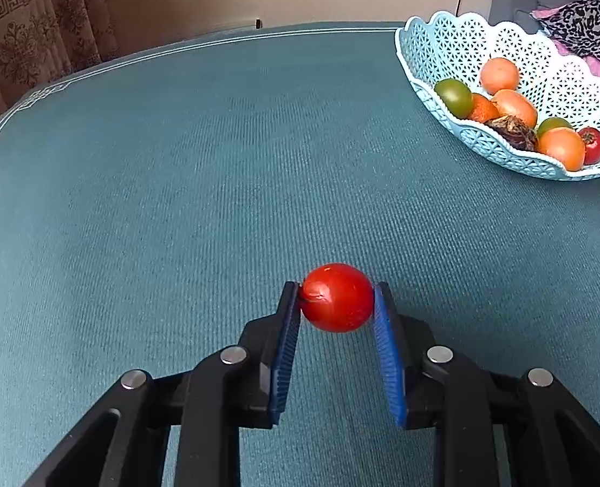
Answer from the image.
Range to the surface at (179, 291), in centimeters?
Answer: 16.9 centimeters from the camera.
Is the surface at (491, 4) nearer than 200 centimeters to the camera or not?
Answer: yes
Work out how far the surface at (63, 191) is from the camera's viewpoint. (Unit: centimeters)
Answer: I'd say 21.3 centimeters.
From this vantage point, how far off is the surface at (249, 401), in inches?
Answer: Depth: 2.9 inches.
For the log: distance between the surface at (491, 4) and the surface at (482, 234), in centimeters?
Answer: It comes to 169.0 centimeters.
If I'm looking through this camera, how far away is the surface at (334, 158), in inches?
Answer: Estimated at 8.7 inches.
